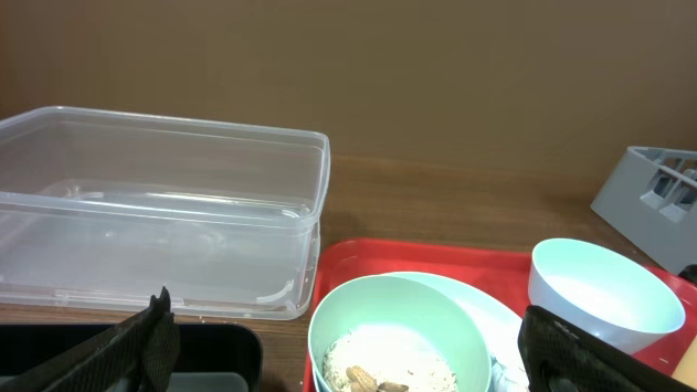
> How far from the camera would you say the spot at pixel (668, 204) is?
The distance from the camera to the spot at pixel (668, 204) is 43.2 centimetres.
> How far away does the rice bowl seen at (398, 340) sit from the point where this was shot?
The rice bowl seen at (398, 340) has a depth from the camera of 28.9 centimetres.
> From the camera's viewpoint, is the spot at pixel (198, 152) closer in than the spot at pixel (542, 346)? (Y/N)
N
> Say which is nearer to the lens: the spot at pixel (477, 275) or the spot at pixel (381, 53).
Looking at the spot at pixel (477, 275) and the spot at pixel (381, 53), the camera sits closer to the spot at pixel (477, 275).
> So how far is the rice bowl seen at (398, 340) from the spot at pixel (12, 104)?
The vector from the rice bowl seen at (398, 340) to the spot at pixel (12, 104) has a length of 68.2 centimetres.
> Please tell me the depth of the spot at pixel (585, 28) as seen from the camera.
The spot at pixel (585, 28) appears at a camera distance of 52.9 centimetres.
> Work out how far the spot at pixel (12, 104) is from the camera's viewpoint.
Judging by eye, the spot at pixel (12, 104) is 56.0 centimetres from the camera.
